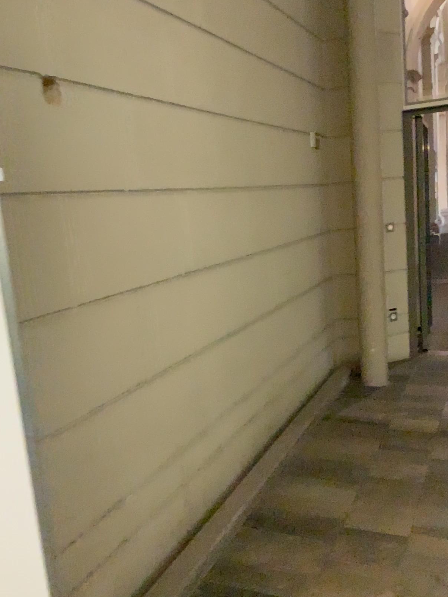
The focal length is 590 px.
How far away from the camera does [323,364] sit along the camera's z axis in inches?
190

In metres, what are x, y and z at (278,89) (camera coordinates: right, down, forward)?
(0.37, -1.42, 4.02)

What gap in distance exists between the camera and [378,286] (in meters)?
4.58

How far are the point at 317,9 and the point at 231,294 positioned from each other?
9.50ft

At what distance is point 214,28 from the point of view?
3136 mm

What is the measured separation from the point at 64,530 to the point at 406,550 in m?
1.44

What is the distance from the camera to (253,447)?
360cm

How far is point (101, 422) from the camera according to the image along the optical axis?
7.36ft

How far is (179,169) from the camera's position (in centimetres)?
279

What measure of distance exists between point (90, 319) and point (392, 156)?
3.04 m

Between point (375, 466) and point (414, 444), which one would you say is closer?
point (375, 466)

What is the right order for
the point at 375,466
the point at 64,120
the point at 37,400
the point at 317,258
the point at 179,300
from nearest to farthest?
the point at 37,400, the point at 64,120, the point at 179,300, the point at 375,466, the point at 317,258

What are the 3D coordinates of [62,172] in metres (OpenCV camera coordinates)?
(-0.56, -0.43, 2.05)

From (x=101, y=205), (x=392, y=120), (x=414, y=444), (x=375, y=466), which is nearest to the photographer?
(x=101, y=205)

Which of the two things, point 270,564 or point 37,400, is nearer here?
point 37,400

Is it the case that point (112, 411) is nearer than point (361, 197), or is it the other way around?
point (112, 411)

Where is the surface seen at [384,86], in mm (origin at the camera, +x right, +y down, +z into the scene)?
(1177, -1555, 4345)

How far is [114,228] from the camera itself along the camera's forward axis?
2.33 m

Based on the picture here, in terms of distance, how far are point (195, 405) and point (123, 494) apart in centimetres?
68

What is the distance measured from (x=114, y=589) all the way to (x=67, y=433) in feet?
2.34

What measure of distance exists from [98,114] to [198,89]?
2.90ft

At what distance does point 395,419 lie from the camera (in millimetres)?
3934

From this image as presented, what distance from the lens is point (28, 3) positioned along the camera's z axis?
6.22ft
